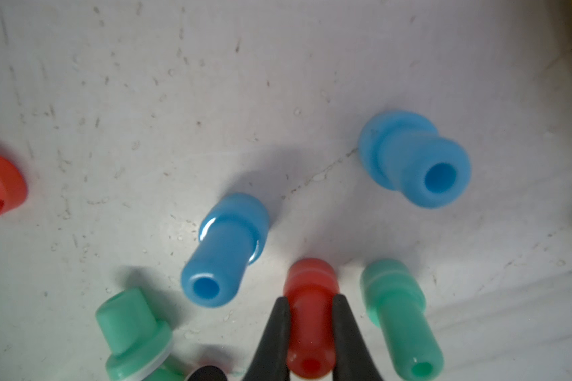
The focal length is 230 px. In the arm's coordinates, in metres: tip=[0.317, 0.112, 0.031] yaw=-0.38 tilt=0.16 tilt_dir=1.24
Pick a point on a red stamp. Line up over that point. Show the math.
Red stamp: pixel (310, 279)
Where the gripper would land: (310, 308)
Error right in the picture ≈ 0.000 m
Error up in the picture ≈ 0.010 m
Picture right, in the arm's axes = (cos(yaw), sin(yaw)) = (cos(-0.38), sin(-0.38)) = (0.929, -0.371)
Picture up, in the arm's axes = (-sin(yaw), cos(yaw)) = (0.371, 0.929)
Move = error right · picture right + error up · picture up = 0.000 · (0.929, -0.371) + 0.010 · (0.371, 0.929) = (0.004, 0.009) m
New position = tip + move = (0.317, 0.112) + (0.004, 0.009) = (0.321, 0.121) m
Distance to move = √(0.004² + 0.009²) = 0.010 m
Lined up before the move (within 0.02 m)? 0.010 < 0.02, so yes
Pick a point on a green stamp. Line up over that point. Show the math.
Green stamp: pixel (398, 314)
Where the gripper would land: (310, 308)
Error right in the picture ≈ 0.035 m
Error up in the picture ≈ 0.004 m
Picture right, in the arm's axes = (cos(yaw), sin(yaw)) = (cos(-0.38), sin(-0.38)) = (0.929, -0.371)
Picture up, in the arm's axes = (-sin(yaw), cos(yaw)) = (0.371, 0.929)
Move = error right · picture right + error up · picture up = 0.035 · (0.929, -0.371) + 0.004 · (0.371, 0.929) = (0.034, -0.009) m
New position = tip + move = (0.317, 0.112) + (0.034, -0.009) = (0.351, 0.103) m
Distance to move = √(0.034² + (-0.009)²) = 0.035 m
Lined up before the move (within 0.02 m)? 0.035 ≥ 0.02, so no
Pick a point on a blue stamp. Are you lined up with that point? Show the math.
Blue stamp: pixel (228, 248)
Where the gripper would land: (310, 308)
Error right in the picture ≈ -0.027 m
Error up in the picture ≈ 0.035 m
Picture right, in the arm's axes = (cos(yaw), sin(yaw)) = (cos(-0.38), sin(-0.38)) = (0.929, -0.371)
Picture up, in the arm's axes = (-sin(yaw), cos(yaw)) = (0.371, 0.929)
Move = error right · picture right + error up · picture up = -0.027 · (0.929, -0.371) + 0.035 · (0.371, 0.929) = (-0.012, 0.043) m
New position = tip + move = (0.317, 0.112) + (-0.012, 0.043) = (0.305, 0.155) m
Distance to move = √((-0.012)² + 0.043²) = 0.045 m
Lined up (within 0.02 m)? 0.045 ≥ 0.02, so no
